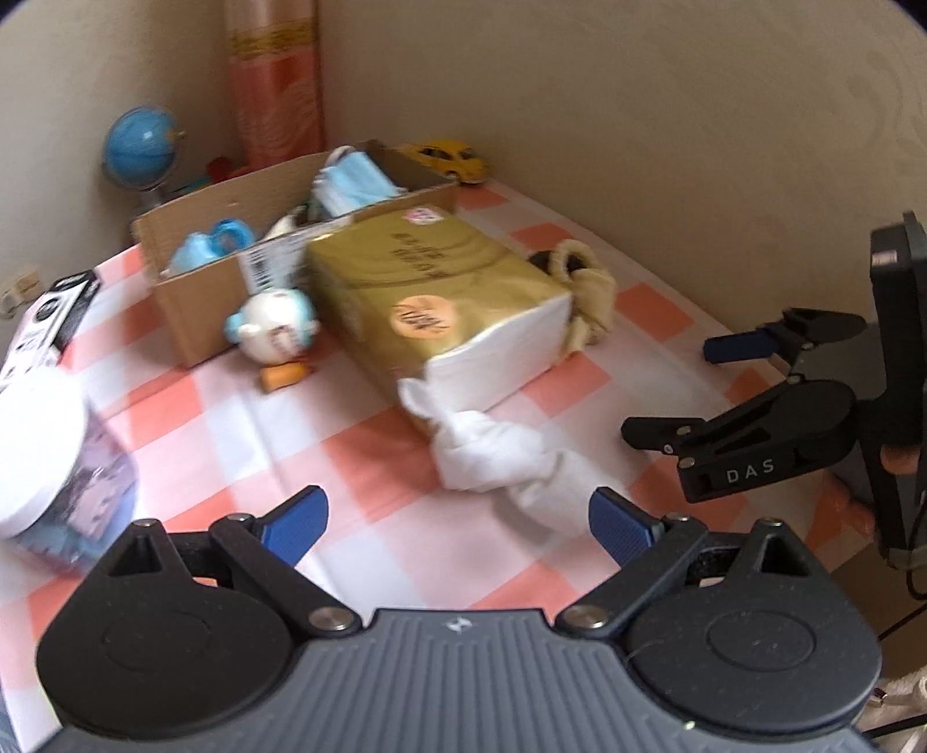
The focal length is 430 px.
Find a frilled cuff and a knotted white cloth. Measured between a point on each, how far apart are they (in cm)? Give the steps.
Frilled cuff: pixel (584, 289), depth ~ 26.7 cm
Knotted white cloth: pixel (503, 457), depth ~ 18.3 cm
Difference in the image plane ~ 11.2 cm
Depth difference = 26.7 - 18.3 = 8.4 cm
Straight-line distance = sqrt(difference in the image plane**2 + depth difference**2) = sqrt(11.2**2 + 8.4**2) = 14.0 cm
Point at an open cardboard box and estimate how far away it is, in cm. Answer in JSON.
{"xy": [232, 255], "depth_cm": 21.9}
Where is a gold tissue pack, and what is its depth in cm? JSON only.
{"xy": [440, 300], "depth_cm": 20.4}
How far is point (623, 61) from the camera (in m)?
0.268
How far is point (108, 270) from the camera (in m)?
0.331
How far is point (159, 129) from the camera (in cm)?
67.4
